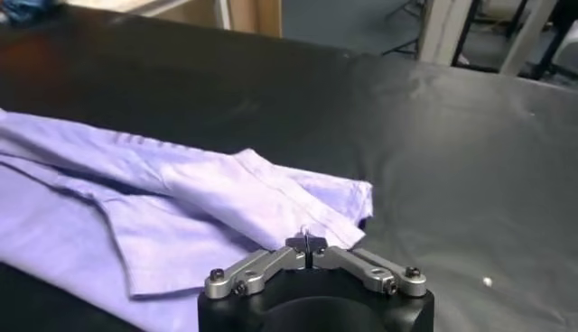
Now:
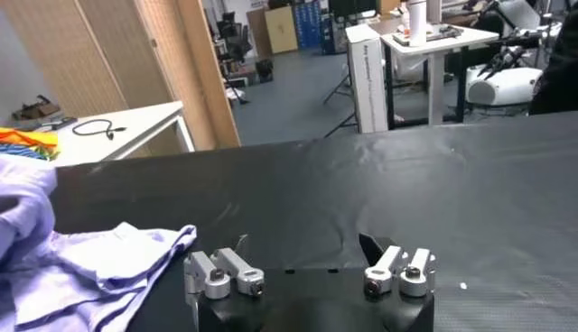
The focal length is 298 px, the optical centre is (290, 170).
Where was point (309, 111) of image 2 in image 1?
[367, 23]
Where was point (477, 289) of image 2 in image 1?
[503, 291]
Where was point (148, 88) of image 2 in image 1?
out of view
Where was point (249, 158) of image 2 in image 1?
[285, 54]
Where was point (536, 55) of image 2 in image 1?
out of view
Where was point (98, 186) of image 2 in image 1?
[115, 40]
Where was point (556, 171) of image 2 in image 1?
out of view
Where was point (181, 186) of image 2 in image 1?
[201, 64]
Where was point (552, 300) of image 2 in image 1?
out of view
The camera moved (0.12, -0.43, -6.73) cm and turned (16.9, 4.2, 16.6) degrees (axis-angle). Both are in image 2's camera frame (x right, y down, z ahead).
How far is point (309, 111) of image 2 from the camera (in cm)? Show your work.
Same point in image 1: (367, 23)
Lens distortion: small
Corrected for the turn = (367, 23) rotated by (-16.9, -4.2, -16.6) degrees = (310, 110)
Shift in x = 310 - 309 = 1 px, too small to triangulate
Depth ≈ 337.8 cm
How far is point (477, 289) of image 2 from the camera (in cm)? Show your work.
Same point in image 1: (503, 291)
Lens distortion: small
Corrected for the turn = (503, 291) rotated by (-16.9, -4.2, -16.6) degrees = (539, 323)
Shift in x = 539 - 477 = 62 px
Pixels from centre = 539 - 290 = 249 px
Depth = (focal length · move right - pixels from centre · move ahead) / shift = (298 · 0.12 - 249 · (-6.73)) / 62 = (35.76 - (-1675.77)) / 62 = 1711.53 / 62 = 27.6 cm
